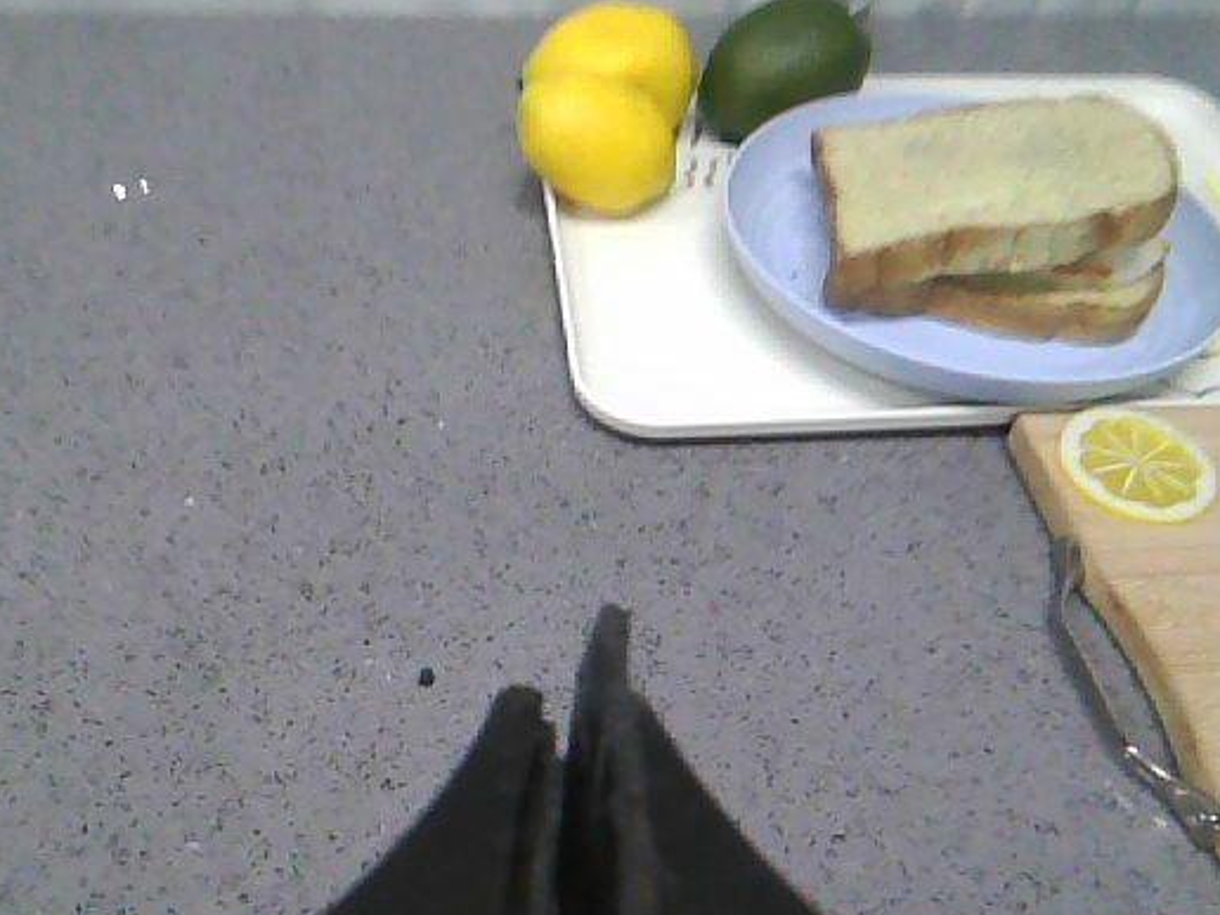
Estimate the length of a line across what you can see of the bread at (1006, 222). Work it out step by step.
Actual span ~ 13.1 cm
Opposite edges: (834, 235), (1171, 211)
Span in the image = sqrt((1171 - 834)**2 + (235 - 211)**2) = 338 px
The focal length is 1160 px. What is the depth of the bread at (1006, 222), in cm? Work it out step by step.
Depth = focal length * actual span / span in the image = 1160 * 13.1 / 338 = 45.0 cm
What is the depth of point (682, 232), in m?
0.564
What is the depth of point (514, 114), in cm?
64.0
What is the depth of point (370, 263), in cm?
53.7
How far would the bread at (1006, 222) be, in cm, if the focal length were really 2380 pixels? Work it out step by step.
Depth = focal length * actual span / span in the image = 2380 * 13.1 / 338 = 92.2 cm
